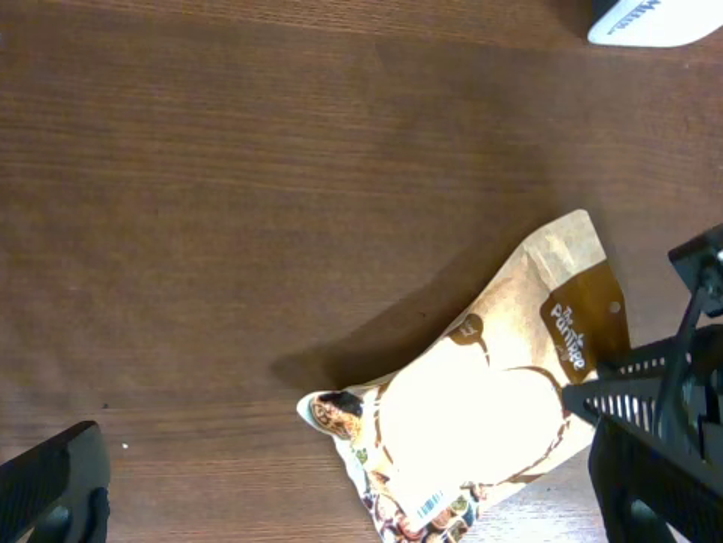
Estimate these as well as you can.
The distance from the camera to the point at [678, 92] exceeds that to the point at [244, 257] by 1.9 inches.
